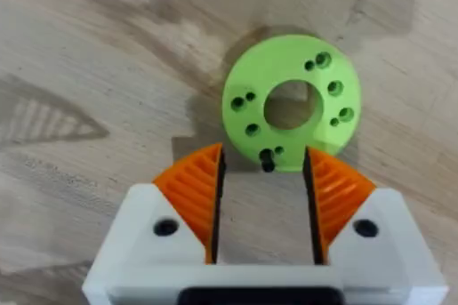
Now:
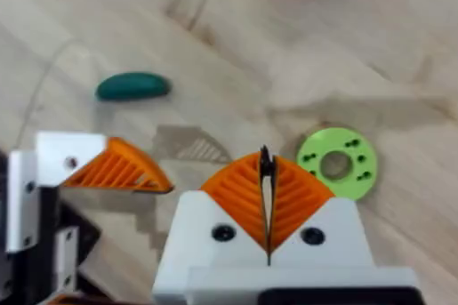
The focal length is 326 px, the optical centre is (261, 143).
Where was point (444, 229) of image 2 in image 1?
[454, 170]
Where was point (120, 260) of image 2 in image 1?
out of view
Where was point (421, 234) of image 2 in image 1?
[424, 182]
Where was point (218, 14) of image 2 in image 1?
out of view
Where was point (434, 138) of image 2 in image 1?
[444, 31]
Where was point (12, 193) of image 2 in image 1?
out of view
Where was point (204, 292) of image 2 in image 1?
on the gripper
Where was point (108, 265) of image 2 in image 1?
out of view
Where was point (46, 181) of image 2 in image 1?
out of view
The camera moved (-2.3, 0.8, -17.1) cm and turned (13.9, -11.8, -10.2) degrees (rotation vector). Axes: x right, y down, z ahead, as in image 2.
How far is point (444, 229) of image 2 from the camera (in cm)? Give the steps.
Same point in image 1: (454, 170)
Lens distortion: small
With the camera's turn undone = (454, 170) rotated by (-13.9, 11.8, 10.2) degrees = (560, 315)
Disparity in x = 560 - 444 = 116 px
Pixels from centre = 560 - 261 = 299 px
Depth = (focal length * move right - pixels from centre * move ahead) / disparity = (326 * (-2.3) - 299 * (-17.1)) / 116 = (-749.8 - (-5112.9)) / 116 = 4363.1 / 116 = 37.6 cm
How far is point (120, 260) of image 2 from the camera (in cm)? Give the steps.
Same point in image 1: out of view, so can't triangulate
Depth by eye ≈ 43.2 cm
